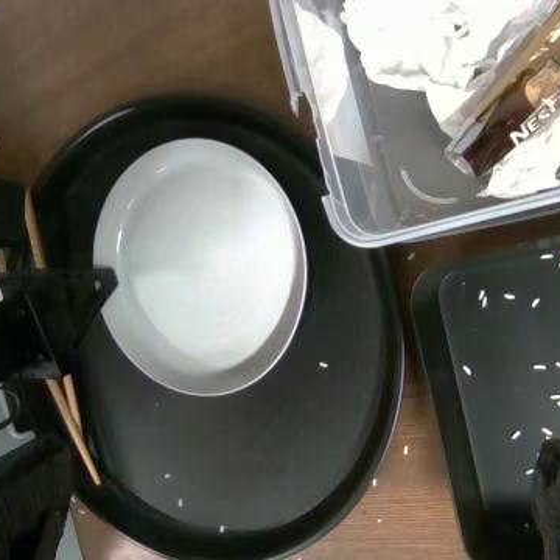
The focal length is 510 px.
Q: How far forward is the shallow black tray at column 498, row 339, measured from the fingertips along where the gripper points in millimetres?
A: Only counting the approach direction, the shallow black tray at column 498, row 339 is forward of the fingertip plane by 192 mm.
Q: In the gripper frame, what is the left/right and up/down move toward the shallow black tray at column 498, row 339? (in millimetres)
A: Aligning the claw with the shallow black tray at column 498, row 339 in gripper coordinates takes 119 mm right and 89 mm down.
